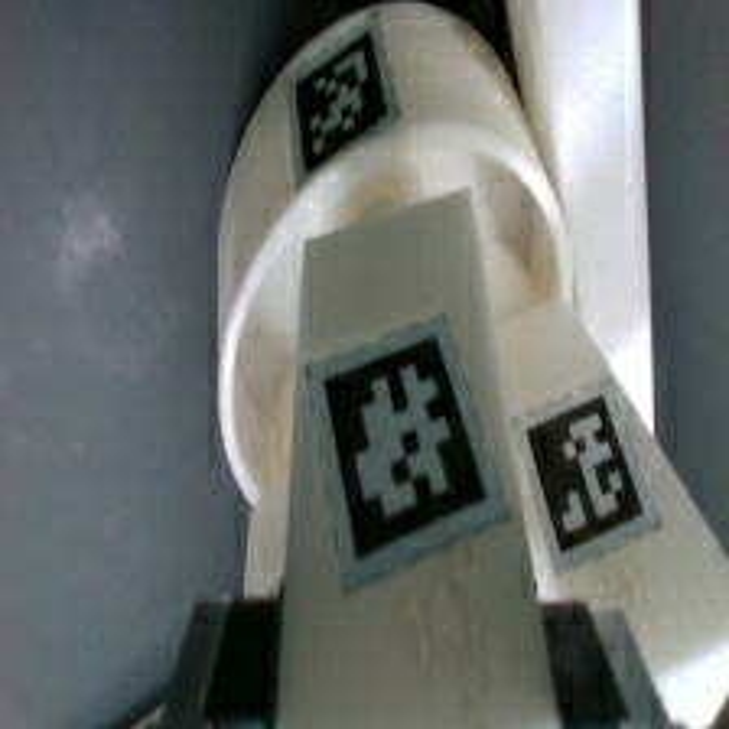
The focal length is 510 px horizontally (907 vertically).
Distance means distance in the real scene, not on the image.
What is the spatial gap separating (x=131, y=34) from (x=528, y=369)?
11.1cm

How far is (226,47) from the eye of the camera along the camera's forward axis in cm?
13.1

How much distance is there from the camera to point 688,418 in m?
0.26

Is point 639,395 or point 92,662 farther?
point 92,662

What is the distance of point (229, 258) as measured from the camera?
0.435 ft

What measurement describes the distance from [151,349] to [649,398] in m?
0.17

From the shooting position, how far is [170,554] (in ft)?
0.70

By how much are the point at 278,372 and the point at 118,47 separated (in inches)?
2.65

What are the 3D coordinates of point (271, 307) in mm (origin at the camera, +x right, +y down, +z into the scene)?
(-29, -9, 154)

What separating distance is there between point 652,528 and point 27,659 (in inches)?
9.63

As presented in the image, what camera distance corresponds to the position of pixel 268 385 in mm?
162

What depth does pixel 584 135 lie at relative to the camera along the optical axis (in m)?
0.12

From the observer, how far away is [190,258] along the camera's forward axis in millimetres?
155

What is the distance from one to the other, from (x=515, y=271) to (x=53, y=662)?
0.22 metres

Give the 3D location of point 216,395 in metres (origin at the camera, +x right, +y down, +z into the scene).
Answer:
(-0.054, 0.007, 0.181)

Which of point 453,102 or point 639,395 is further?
point 639,395

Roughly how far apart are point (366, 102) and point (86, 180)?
78mm

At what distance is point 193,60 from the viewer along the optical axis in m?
0.13

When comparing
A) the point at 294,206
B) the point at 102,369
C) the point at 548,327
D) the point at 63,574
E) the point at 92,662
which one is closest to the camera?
the point at 294,206

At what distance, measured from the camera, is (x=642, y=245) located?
146mm

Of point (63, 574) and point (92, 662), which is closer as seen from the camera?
point (63, 574)

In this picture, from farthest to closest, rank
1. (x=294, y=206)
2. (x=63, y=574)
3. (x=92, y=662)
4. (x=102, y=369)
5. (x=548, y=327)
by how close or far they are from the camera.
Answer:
(x=92, y=662), (x=63, y=574), (x=102, y=369), (x=548, y=327), (x=294, y=206)

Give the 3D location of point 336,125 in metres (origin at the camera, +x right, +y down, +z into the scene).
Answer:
(-0.008, -0.030, 0.118)
